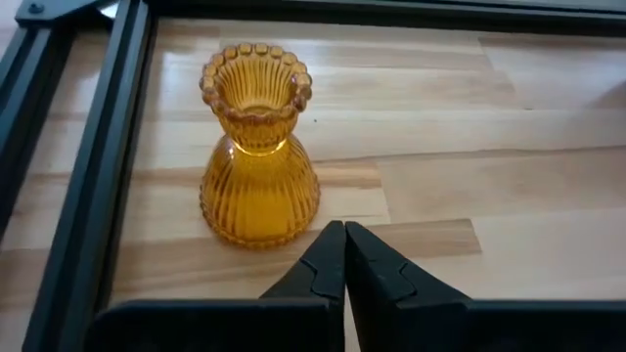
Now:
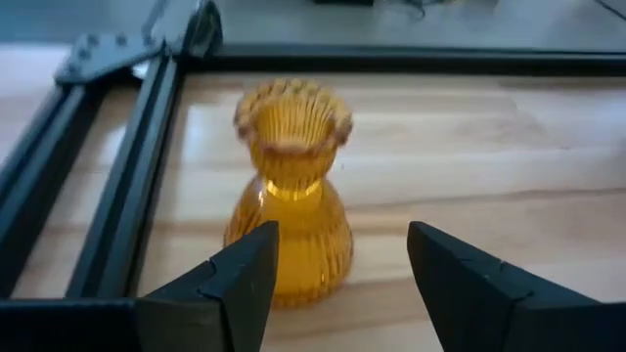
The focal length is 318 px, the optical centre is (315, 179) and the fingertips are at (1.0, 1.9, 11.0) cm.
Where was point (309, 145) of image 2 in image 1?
[271, 110]
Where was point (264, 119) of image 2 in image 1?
[230, 83]
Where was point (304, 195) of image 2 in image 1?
[269, 152]
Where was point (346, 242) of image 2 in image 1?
[312, 193]
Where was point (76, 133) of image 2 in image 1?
[48, 80]
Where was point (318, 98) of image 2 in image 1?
[282, 62]
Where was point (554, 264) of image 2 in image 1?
[500, 217]
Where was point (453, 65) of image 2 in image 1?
[434, 17]
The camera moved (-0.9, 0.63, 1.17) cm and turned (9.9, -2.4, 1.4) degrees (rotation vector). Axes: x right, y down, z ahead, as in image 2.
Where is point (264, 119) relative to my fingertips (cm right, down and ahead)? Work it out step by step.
Match in image 1: (230, 83)
Lens distortion: small
Corrected for the turn = (230, 83) rotated by (-9.9, 2.4, -1.4) degrees = (245, 143)
Disparity in y = 143 - 119 = 24 px
Pixels from centre = 143 - 179 = -36 px
Depth = (focal length * move down - pixels from centre * move ahead) / disparity = (318 * 0.63 - (-36) * 1.17) / 24 = (200.34 - (-42.12)) / 24 = 242.46 / 24 = 10.1 cm
Right of the camera = (x - centre x) * depth / focal length = (264 - 315) * 10.1 / 318 = -1.6 cm
Down from the camera = (y - centre y) * depth / focal length = (119 - 179) * 10.1 / 318 = -1.9 cm
From the fingertips = (right, down, depth) - fingertips = (-1.6, -1.9, 10.1) - (1.0, 1.9, 11.0) = (-2.6, -3.8, -0.9) cm
Is that point where the fingertips would close? no
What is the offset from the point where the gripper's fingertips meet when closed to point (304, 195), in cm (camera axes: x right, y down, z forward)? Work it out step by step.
Match in image 1: (269, 152)
Lens distortion: small
Corrected for the turn = (269, 152) rotated by (-9.9, 2.4, -1.4) degrees = (283, 208)
Disparity in x = 283 - 304 = -21 px
Pixels from centre = 283 - 315 = -32 px
Depth = (focal length * move right - pixels from centre * move ahead) / disparity = (318 * (-0.9) - (-32) * 1.17) / (-21) = (-286.2 - (-37.44)) / (-21) = -248.76 / (-21) = 11.8 cm
Right of the camera = (x - centre x) * depth / focal length = (304 - 315) * 11.8 / 318 = -0.4 cm
Down from the camera = (y - centre y) * depth / focal length = (195 - 179) * 11.8 / 318 = 0.6 cm
From the fingertips = (right, down, depth) - fingertips = (-0.4, 0.6, 11.8) - (1.0, 1.9, 11.0) = (-1.4, -1.3, 0.8) cm
Is that point where the fingertips would close? maybe
